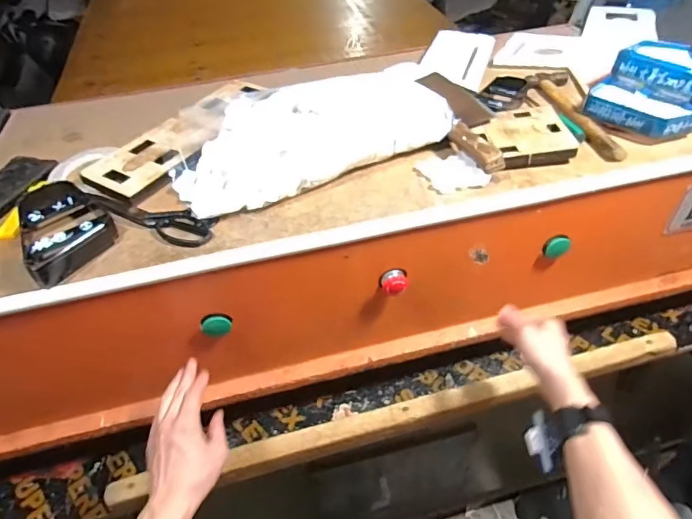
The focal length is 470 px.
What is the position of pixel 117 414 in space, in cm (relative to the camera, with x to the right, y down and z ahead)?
(-35.5, 24.0, 73.6)

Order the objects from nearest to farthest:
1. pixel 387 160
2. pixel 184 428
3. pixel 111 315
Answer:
pixel 184 428
pixel 111 315
pixel 387 160

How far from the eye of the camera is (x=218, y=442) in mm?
587

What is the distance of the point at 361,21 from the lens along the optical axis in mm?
2401

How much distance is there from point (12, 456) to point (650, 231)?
1076mm

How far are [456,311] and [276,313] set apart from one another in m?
0.285

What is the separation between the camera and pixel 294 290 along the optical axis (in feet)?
2.180

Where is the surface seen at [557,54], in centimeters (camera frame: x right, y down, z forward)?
(43.7, -42.3, 96.7)

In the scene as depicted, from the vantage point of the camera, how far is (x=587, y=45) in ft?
3.236

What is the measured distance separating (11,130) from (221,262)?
1.909 feet

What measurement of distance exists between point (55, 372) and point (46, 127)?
0.470 metres

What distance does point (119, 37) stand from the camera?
2121 mm

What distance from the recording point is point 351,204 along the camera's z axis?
0.658m

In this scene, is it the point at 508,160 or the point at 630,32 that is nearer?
the point at 508,160

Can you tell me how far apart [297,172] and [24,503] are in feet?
2.224

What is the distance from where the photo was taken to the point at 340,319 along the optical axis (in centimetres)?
70.4

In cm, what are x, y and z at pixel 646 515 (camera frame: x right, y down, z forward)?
(26.7, 22.7, 41.4)

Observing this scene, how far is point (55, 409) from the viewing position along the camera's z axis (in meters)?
0.741

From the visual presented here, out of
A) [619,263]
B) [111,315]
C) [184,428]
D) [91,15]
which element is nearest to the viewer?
[184,428]

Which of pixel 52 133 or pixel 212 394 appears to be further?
pixel 52 133

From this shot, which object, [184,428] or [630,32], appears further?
[630,32]

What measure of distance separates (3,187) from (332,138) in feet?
1.641

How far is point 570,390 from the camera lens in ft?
1.775
